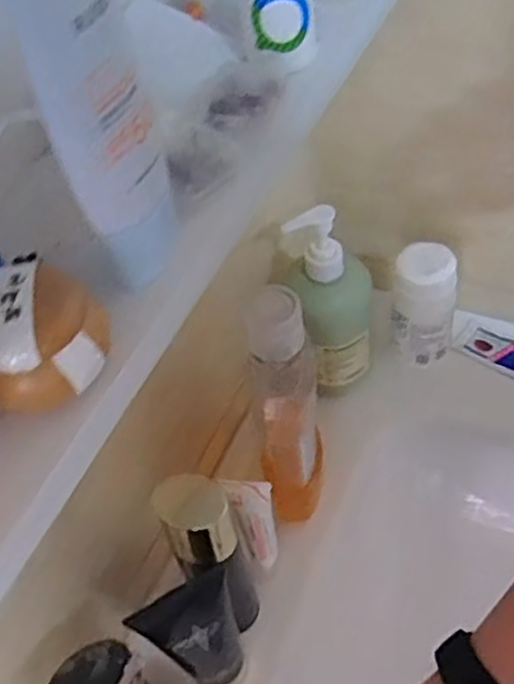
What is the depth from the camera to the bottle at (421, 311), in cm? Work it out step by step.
Opposite edges: (428, 241), (420, 365)
Actual size across the line of sight ≈ 11.2 cm
Apparent size = √((428 - 420)² + (365 - 241)²) = 124 px
Focal length ≈ 720 px
Depth = focal length × actual size / apparent size = 720 × 11.2 / 124 = 65.0 cm
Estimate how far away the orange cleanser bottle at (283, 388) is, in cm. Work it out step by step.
Opposite edges: (272, 284), (301, 522)
Actual size across the line of sight ≈ 17.3 cm
Apparent size = √((301 - 272)² + (522 - 284)²) = 240 px
Depth = focal length × actual size / apparent size = 720 × 17.3 / 240 = 51.9 cm
